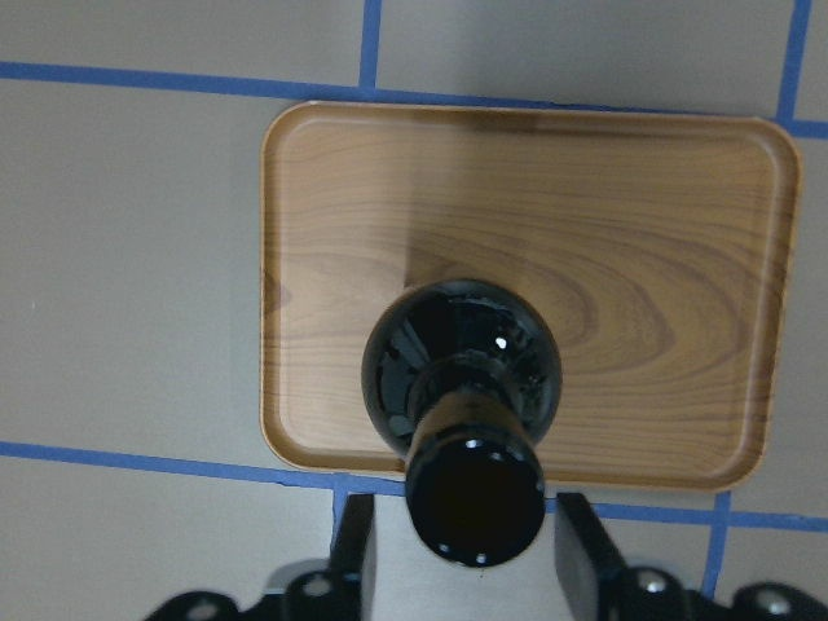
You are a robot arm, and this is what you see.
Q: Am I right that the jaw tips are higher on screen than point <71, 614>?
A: yes
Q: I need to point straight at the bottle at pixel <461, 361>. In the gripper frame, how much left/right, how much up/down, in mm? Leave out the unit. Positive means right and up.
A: 1, 39
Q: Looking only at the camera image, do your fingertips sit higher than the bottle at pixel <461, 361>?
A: no
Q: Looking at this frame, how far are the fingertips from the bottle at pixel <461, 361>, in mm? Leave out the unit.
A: 50
